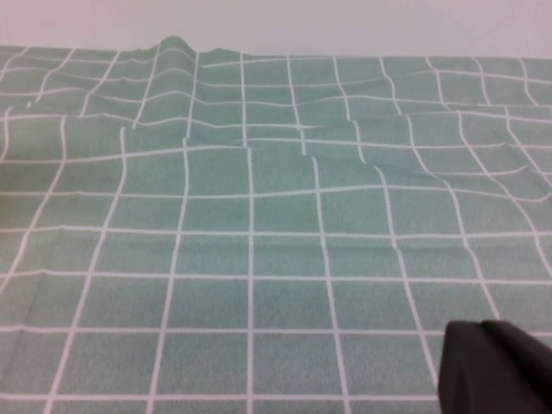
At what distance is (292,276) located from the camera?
0.327m

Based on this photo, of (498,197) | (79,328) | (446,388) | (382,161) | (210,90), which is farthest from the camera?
(210,90)

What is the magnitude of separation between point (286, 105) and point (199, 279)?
0.240m

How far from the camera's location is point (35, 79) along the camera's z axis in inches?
20.12

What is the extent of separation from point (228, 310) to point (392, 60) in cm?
37.5

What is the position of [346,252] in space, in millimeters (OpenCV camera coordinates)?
(51, 26, 346)

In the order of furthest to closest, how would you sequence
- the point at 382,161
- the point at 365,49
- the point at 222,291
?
the point at 365,49
the point at 382,161
the point at 222,291

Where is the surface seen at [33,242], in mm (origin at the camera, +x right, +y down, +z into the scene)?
(-151, 19, 336)

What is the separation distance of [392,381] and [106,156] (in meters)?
0.266

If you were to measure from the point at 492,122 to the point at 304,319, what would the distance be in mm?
291

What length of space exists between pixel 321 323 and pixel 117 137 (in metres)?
0.224

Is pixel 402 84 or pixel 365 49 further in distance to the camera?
pixel 365 49

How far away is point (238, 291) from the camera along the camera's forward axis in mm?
315

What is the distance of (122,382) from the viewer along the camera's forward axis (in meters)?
0.265

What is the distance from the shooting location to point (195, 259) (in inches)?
13.12

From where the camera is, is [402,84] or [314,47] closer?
[402,84]

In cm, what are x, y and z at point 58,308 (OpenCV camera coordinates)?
(-11.9, 5.4, 29.7)

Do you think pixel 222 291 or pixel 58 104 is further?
pixel 58 104

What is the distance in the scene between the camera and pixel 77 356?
27.5cm

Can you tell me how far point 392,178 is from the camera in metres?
0.392

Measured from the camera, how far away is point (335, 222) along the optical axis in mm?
365

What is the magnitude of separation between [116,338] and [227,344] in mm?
60

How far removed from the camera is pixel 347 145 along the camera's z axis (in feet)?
1.467
